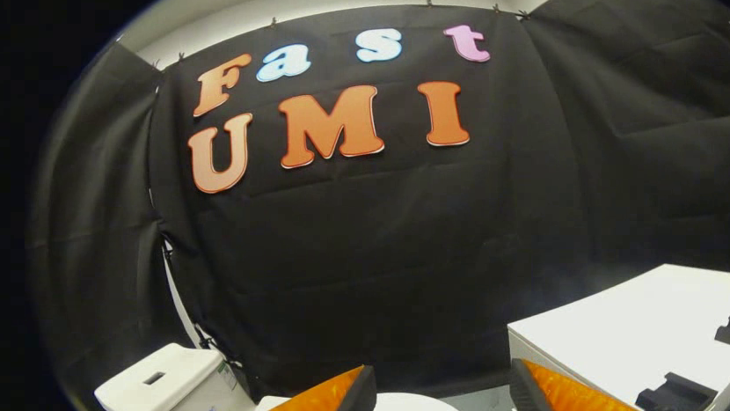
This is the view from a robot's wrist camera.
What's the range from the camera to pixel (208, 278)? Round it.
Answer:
122cm
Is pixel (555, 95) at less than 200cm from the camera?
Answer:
yes
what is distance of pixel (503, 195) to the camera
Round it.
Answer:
104cm
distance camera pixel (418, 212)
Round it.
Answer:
105cm
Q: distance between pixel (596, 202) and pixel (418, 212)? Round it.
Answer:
76cm
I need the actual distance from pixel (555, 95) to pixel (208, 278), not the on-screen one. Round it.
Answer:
187cm
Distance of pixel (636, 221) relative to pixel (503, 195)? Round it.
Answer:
58cm
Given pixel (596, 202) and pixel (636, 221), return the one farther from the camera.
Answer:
pixel (596, 202)
